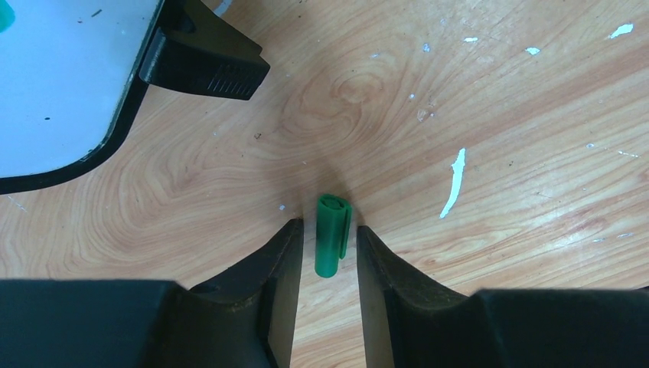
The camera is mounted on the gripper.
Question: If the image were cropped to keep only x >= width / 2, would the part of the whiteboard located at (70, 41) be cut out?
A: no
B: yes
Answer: B

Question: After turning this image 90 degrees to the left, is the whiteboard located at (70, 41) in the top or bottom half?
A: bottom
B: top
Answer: A

